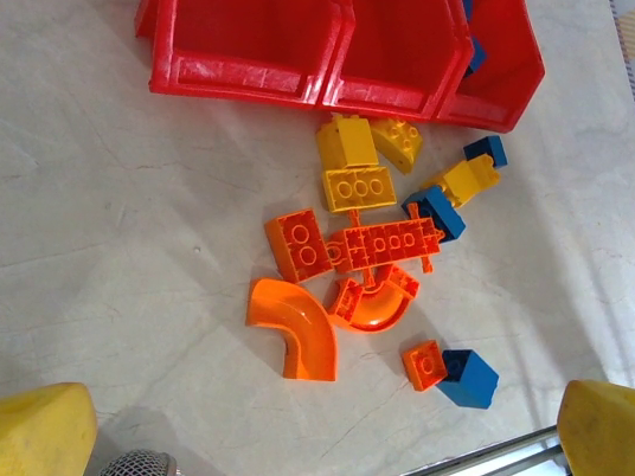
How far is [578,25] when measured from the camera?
0.696 m

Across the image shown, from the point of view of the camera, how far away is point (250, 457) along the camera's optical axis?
0.298 meters

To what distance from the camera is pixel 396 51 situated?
0.430 m

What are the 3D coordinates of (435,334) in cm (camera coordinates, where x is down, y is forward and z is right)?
(8.4, 40.4, 10.2)

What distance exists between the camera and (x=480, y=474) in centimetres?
39.9

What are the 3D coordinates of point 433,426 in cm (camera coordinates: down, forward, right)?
(15.5, 38.1, 9.5)

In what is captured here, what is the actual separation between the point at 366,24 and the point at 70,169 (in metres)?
0.299

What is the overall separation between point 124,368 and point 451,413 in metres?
0.268

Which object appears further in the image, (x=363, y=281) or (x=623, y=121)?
(x=623, y=121)

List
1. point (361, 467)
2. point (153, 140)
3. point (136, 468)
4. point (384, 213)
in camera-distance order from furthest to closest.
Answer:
point (384, 213)
point (361, 467)
point (153, 140)
point (136, 468)

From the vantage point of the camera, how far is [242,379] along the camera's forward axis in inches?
12.06

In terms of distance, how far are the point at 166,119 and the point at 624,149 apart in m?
0.677

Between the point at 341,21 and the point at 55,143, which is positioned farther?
the point at 341,21

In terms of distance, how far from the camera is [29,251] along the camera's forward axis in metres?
0.258

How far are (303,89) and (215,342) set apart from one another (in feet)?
0.612

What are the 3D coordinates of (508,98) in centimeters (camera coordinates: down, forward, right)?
(-14.2, 46.9, 19.5)

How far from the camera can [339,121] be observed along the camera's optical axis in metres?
0.358

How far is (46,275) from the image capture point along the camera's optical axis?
26.0 centimetres

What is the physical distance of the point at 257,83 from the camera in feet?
1.035

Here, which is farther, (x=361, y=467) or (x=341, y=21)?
(x=361, y=467)

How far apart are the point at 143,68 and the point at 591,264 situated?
0.539 meters

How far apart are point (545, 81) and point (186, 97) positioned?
49.1 centimetres

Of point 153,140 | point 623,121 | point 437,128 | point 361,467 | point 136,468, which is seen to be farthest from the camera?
point 623,121
